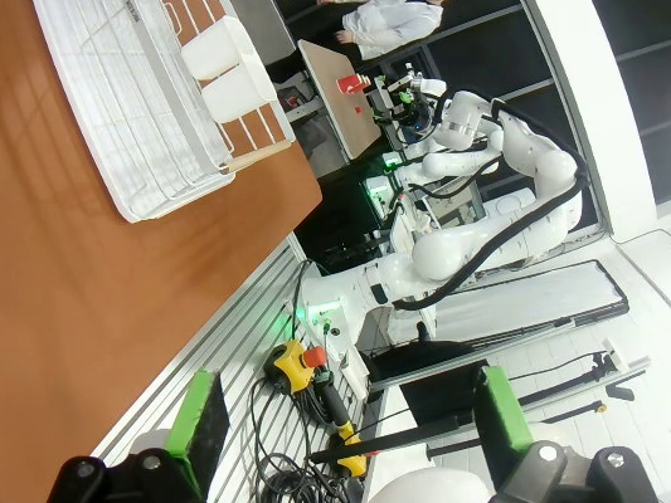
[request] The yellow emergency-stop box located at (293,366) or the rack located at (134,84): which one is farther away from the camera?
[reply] The yellow emergency-stop box
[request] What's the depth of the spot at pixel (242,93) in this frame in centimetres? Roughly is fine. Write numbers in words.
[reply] Sixty-seven centimetres
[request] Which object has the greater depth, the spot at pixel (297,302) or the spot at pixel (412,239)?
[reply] The spot at pixel (412,239)
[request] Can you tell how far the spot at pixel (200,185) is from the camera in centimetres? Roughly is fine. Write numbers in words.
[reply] Sixty-one centimetres
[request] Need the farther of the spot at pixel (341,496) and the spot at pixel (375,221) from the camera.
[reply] The spot at pixel (375,221)
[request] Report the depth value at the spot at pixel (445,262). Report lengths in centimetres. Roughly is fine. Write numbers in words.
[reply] Ninety-two centimetres
